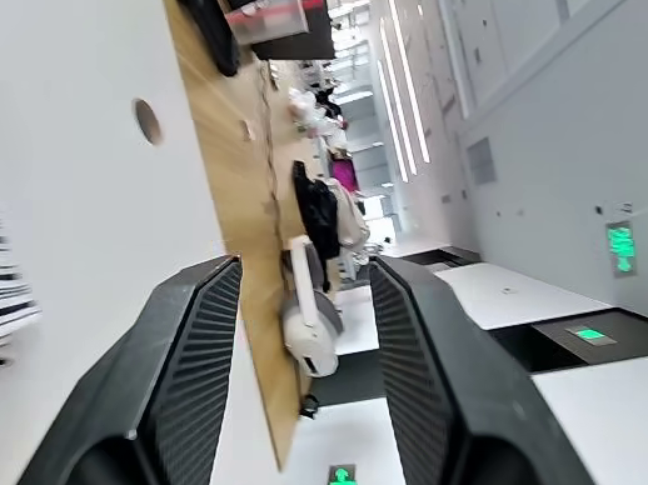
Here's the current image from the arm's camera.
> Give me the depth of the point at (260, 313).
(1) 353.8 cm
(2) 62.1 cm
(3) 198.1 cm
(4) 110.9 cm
(2) 62.1 cm
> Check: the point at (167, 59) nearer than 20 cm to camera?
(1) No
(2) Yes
(1) No
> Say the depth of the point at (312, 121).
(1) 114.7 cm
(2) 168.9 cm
(2) 168.9 cm
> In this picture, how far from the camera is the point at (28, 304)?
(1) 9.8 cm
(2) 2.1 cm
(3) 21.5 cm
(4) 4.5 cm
(3) 21.5 cm
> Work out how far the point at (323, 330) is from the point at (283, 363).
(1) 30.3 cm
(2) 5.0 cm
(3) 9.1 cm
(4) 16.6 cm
(3) 9.1 cm
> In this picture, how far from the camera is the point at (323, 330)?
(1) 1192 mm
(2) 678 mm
(2) 678 mm
